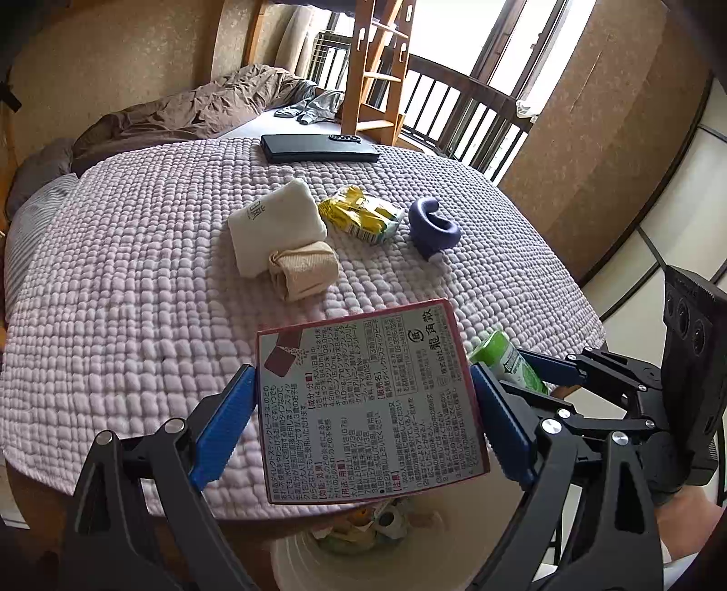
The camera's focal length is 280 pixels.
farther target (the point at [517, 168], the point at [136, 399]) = point at [517, 168]
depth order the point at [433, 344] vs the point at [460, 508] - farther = point at [460, 508]
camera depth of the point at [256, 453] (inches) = 5
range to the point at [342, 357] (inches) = 4
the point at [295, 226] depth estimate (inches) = 8
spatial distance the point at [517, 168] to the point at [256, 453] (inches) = 56
